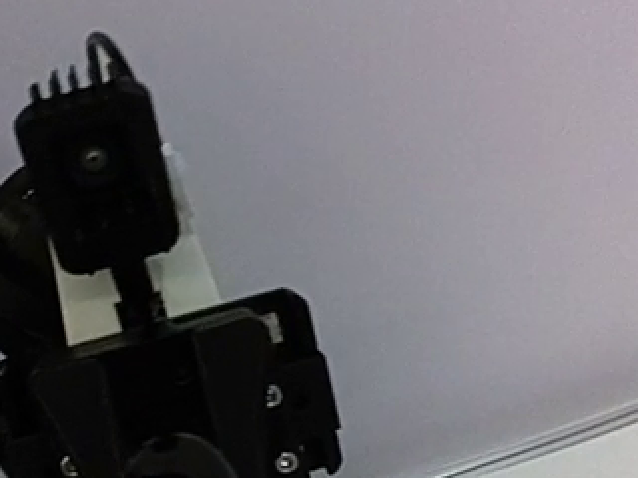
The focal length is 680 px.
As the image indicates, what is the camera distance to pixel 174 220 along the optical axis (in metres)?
0.179

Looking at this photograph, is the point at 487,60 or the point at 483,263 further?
the point at 483,263

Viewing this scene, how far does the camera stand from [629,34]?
1.766 feet

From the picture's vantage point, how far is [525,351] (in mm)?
665

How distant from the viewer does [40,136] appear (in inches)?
6.19

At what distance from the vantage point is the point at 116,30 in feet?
1.530

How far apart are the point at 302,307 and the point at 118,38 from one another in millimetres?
340

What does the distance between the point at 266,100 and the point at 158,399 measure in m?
0.364

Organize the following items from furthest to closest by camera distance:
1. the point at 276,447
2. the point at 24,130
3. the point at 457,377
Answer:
1. the point at 457,377
2. the point at 276,447
3. the point at 24,130

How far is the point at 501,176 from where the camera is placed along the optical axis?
57.5 centimetres

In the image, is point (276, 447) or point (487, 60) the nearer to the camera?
point (276, 447)

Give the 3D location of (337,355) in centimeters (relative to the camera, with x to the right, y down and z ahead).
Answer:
(1.8, 10.7, 62.3)

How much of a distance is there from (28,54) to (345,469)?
500 mm

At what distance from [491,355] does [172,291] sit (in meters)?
0.512

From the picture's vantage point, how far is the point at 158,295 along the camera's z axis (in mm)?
200

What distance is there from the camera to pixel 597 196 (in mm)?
602

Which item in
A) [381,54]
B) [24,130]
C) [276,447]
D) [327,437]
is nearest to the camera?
[24,130]

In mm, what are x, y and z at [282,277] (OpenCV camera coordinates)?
(-31, 33, 579)

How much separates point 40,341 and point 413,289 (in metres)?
0.408

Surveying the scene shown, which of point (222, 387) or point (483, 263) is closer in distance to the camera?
point (222, 387)

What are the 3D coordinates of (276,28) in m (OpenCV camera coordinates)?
(-0.030, -0.156, 0.488)

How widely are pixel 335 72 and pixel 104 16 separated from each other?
0.582 ft

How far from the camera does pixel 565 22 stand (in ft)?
1.719
